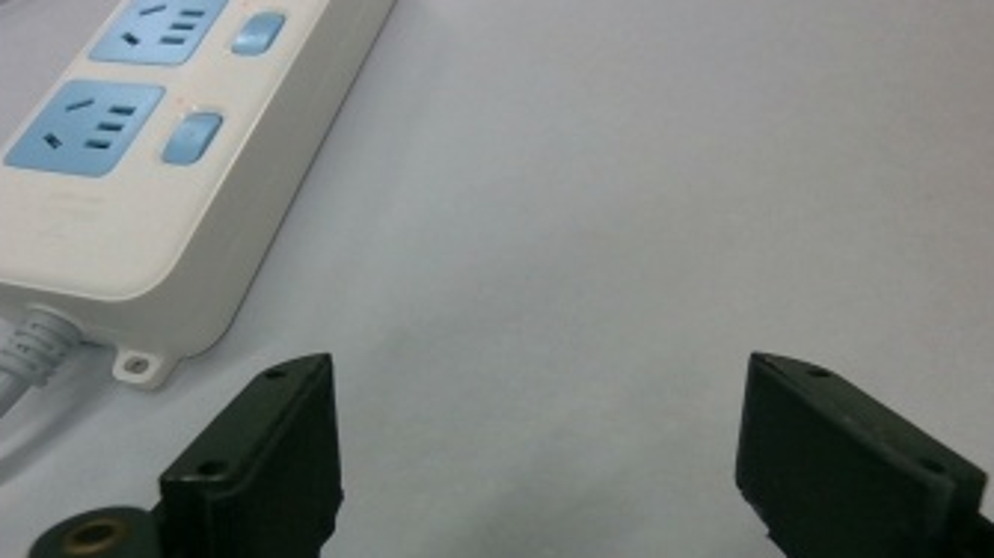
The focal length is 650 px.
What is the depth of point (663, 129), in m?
0.187
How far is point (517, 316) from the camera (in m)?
0.161
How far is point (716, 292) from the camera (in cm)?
15.8
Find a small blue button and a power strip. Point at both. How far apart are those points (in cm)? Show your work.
Small blue button: at (191, 140), depth: about 16.4 cm
Power strip: at (108, 230), depth: about 15.2 cm
Offset in the image plane: about 2.9 cm
Depth offset = 16.4 - 15.2 = 1.2 cm
Distance = sqrt(offset in the image plane^2 + depth offset^2) = sqrt(2.9^2 + 1.2^2) = 3.1 cm
